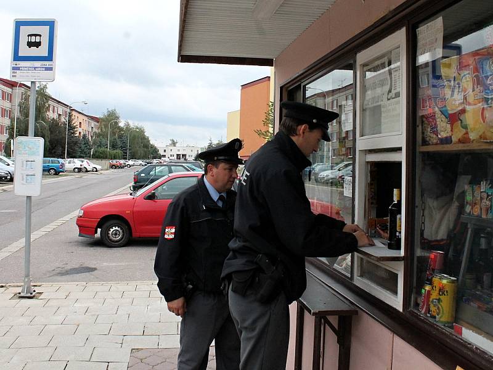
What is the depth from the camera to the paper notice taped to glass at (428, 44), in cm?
233.6
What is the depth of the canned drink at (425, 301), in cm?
234.2
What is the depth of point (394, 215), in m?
2.561
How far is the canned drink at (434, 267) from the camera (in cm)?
235.5
